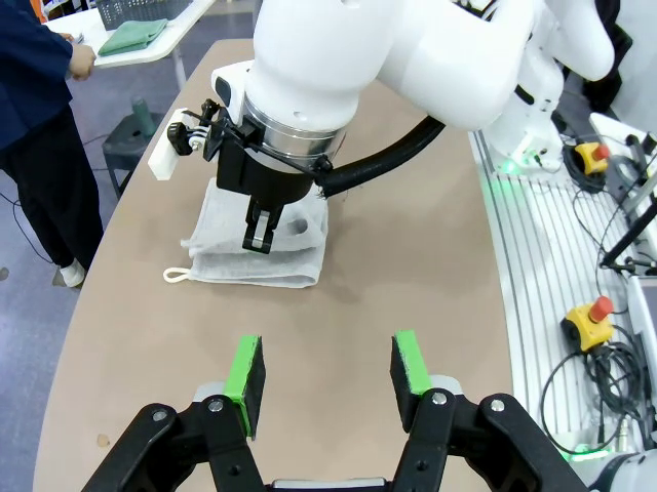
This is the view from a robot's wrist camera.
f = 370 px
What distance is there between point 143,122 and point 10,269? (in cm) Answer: Close to 109.8 cm.
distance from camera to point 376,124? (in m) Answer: Looks like 0.662 m.
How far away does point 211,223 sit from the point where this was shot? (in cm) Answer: About 52.4 cm.
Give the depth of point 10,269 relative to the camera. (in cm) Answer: I'd estimate 141.8 cm.
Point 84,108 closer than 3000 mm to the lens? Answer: Yes
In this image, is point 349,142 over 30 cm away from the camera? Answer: Yes
